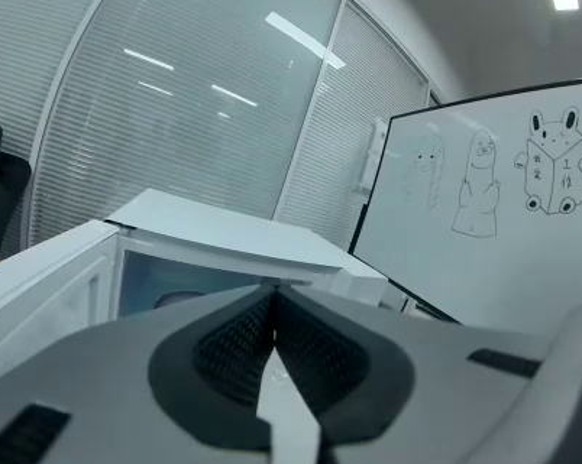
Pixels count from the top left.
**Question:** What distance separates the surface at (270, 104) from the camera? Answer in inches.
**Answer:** roughly 35.5 inches

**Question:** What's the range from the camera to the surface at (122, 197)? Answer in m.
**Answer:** roughly 0.733 meters

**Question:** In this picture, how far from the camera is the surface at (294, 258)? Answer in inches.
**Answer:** roughly 13.3 inches

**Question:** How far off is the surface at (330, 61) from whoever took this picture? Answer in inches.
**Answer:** roughly 38.7 inches

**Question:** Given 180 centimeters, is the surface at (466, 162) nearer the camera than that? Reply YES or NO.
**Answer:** YES

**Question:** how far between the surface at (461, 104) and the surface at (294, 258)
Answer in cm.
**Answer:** roughly 107.4 centimeters

